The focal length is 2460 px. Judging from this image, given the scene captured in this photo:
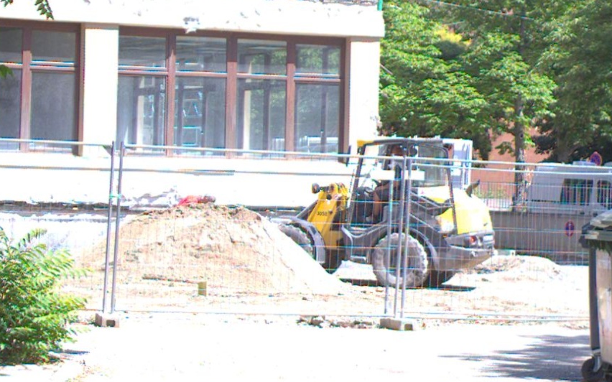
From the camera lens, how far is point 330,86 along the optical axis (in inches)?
1967

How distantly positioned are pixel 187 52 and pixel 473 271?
15.6 m

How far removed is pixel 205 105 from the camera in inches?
2300

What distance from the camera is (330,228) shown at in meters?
40.9

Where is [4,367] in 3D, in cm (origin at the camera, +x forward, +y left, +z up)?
(1833, 225, -131)

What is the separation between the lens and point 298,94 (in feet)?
162

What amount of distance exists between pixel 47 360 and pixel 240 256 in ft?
63.6

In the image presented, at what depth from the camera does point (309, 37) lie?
4973 cm

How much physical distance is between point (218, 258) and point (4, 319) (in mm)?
19363

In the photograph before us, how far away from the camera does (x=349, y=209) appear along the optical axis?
135 ft

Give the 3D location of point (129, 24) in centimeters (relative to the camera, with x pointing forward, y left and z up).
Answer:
(4771, 341, 321)

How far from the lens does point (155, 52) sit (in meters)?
54.9

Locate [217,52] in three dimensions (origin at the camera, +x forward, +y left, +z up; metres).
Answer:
(54.19, 1.96, 3.03)

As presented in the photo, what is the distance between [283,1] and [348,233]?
9.29 metres

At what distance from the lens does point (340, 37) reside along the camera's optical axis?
164 feet

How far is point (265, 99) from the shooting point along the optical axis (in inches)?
2193
